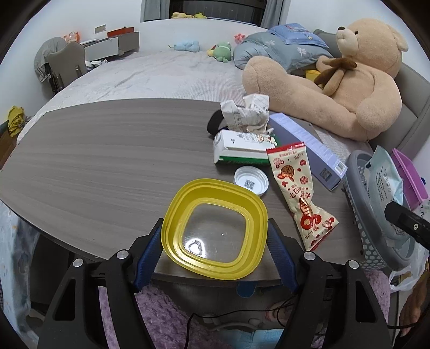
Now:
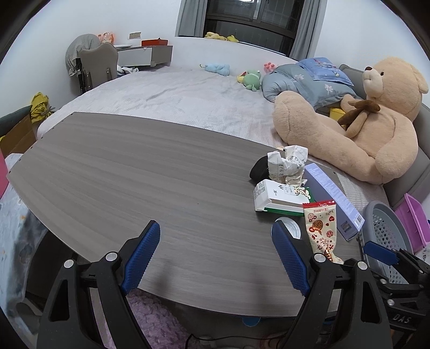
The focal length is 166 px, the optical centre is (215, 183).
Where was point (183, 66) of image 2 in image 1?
[152, 49]
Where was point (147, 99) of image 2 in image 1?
[116, 85]
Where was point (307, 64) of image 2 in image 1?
[278, 30]
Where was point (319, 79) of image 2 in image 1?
[291, 42]
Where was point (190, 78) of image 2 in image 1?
[158, 59]
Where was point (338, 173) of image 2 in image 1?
[318, 130]
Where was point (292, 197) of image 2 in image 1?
[254, 144]
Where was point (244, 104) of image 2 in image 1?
[214, 74]
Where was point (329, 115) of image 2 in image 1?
[305, 76]
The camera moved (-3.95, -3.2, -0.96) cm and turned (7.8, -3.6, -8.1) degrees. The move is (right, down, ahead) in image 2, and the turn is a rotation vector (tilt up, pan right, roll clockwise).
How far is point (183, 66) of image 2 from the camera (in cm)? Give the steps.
In image 1: (152, 49)
Lens distortion: too large to triangulate
Depth ~ 144.7 cm
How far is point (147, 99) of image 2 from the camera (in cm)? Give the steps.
In image 1: (116, 85)
Lens distortion: too large to triangulate
Depth ~ 66.3 cm
